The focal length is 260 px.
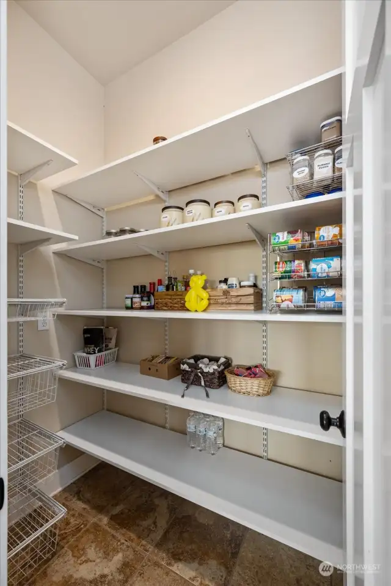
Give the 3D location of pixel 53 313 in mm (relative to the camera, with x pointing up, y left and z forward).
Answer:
(-122, 861, 1555)

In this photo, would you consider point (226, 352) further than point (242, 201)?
Yes

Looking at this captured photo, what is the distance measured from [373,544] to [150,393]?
107 centimetres

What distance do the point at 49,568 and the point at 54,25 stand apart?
3035mm

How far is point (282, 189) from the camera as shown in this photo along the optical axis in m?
1.40

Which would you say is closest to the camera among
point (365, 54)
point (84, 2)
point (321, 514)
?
point (365, 54)

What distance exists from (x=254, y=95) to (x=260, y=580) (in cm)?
243

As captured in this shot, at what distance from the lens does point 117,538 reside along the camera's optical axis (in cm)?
134

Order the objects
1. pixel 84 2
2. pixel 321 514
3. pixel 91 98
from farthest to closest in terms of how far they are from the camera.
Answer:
1. pixel 91 98
2. pixel 84 2
3. pixel 321 514

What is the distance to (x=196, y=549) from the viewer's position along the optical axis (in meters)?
1.26

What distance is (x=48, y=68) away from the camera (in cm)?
170

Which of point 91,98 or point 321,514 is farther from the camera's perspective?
point 91,98

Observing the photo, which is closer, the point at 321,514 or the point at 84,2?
the point at 321,514

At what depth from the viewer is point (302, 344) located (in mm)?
1355

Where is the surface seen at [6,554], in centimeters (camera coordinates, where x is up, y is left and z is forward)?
(-50, 36, 49)

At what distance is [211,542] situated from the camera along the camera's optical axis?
1.29 meters

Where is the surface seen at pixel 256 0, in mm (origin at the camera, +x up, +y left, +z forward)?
(1674, -348, 1471)

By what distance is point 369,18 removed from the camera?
1.19 feet

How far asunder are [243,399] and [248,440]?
440 mm

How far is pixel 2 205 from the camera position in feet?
1.69

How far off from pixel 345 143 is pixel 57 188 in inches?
67.5

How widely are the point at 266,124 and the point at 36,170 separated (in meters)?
1.31

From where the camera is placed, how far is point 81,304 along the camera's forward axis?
195cm
